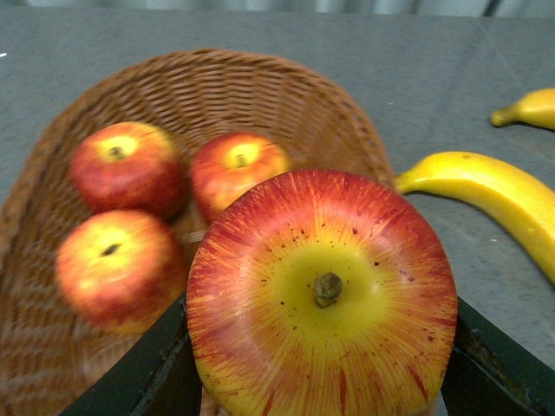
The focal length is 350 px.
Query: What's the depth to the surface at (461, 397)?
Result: 7.3 centimetres
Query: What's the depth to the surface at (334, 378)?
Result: 6.7 centimetres
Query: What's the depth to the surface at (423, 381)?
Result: 6.8 centimetres
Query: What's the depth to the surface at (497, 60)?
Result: 43.1 centimetres
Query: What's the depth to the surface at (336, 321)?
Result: 7.2 centimetres
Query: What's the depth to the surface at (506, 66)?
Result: 42.4 centimetres
